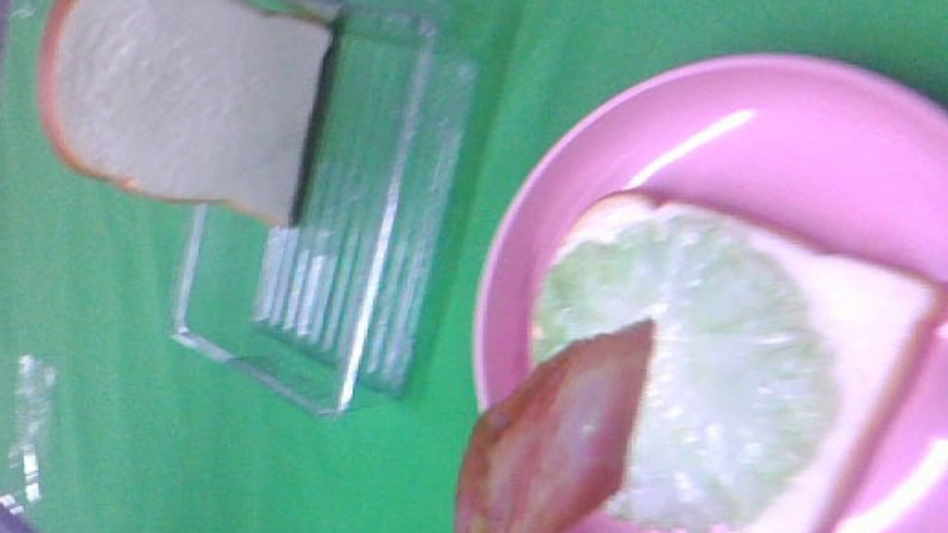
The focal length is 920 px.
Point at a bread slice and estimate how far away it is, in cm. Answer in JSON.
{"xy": [177, 89], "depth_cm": 42.7}
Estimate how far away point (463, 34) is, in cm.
42.7
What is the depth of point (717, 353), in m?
0.324
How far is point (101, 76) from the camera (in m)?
0.406
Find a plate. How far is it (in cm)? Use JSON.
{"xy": [809, 146], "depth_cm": 32.5}
